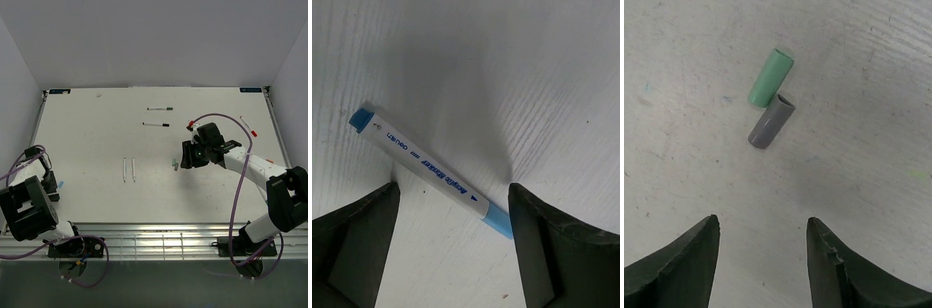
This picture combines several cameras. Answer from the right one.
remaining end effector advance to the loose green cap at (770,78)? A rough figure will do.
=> approximately 79 mm
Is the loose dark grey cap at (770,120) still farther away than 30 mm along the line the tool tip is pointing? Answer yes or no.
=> yes
